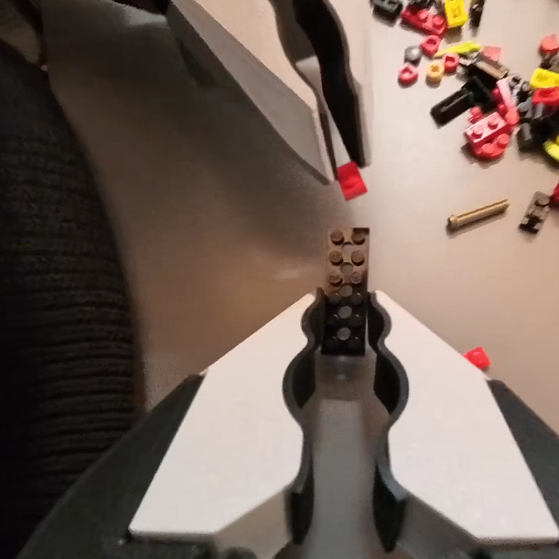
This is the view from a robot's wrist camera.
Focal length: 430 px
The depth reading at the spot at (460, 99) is 19 cm.
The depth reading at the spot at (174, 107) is 22 cm.
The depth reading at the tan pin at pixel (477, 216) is 17 cm.
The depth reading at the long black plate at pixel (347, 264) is 16 cm.
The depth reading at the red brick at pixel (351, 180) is 15 cm.
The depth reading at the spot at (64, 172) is 19 cm.
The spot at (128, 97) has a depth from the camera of 23 cm.
